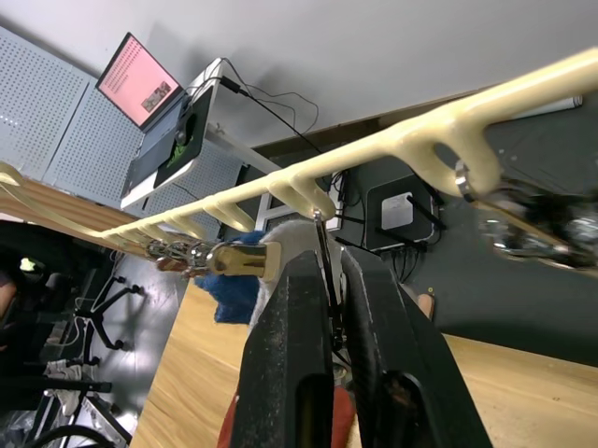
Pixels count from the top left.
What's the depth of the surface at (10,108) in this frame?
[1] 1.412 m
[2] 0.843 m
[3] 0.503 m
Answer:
1
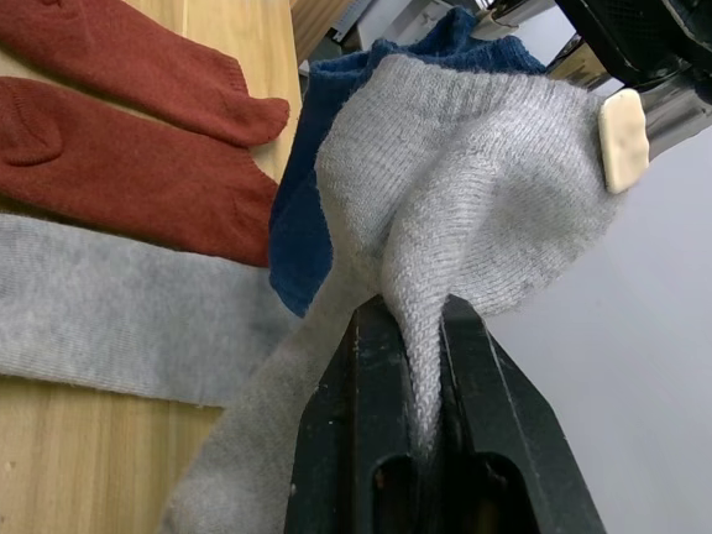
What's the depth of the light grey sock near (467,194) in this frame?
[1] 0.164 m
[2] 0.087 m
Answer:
2
